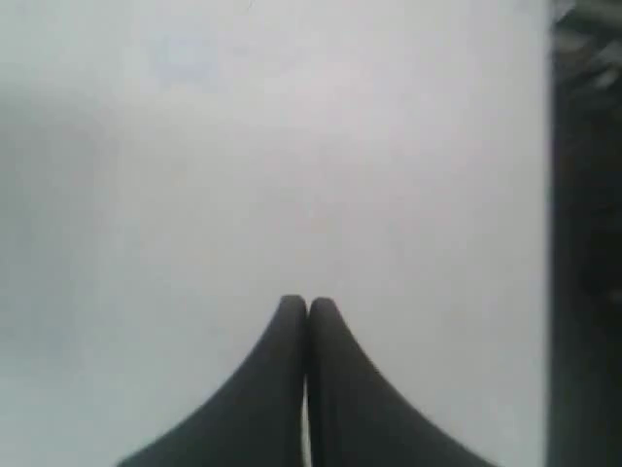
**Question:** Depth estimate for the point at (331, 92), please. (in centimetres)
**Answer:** 38.6 centimetres

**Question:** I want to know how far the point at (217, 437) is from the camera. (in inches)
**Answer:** 2.5 inches

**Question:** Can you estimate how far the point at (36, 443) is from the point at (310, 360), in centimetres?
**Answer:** 30.3 centimetres

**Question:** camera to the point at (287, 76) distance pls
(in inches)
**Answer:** 14.9 inches

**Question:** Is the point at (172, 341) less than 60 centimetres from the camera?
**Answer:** yes

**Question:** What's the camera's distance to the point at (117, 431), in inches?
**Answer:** 13.0 inches

